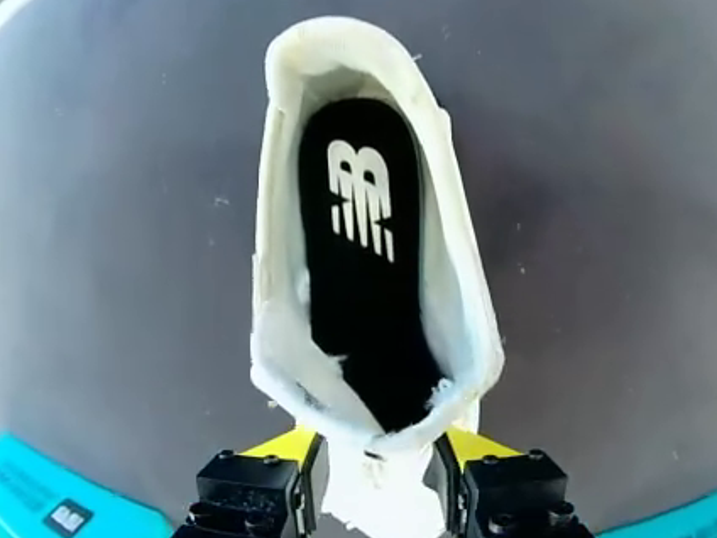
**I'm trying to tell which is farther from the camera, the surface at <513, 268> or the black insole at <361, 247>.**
The surface at <513, 268>.

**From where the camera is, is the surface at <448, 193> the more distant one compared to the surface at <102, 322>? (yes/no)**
No.

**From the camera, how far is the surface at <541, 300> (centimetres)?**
About 20.5 cm.

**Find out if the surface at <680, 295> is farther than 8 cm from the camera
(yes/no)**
Yes.

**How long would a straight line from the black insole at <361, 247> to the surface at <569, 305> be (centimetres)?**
About 14.2 cm.

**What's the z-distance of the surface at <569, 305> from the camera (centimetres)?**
About 20.3 cm.

